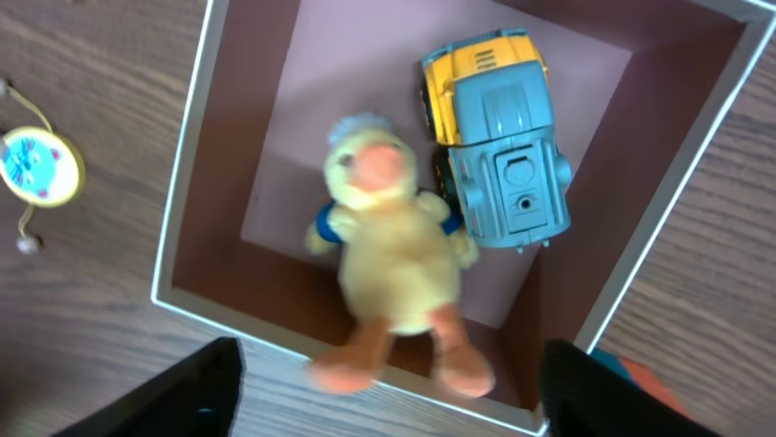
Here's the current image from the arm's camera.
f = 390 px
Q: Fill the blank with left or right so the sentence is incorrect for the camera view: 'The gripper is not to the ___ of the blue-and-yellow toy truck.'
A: left
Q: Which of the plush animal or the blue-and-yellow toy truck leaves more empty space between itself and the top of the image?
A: the plush animal
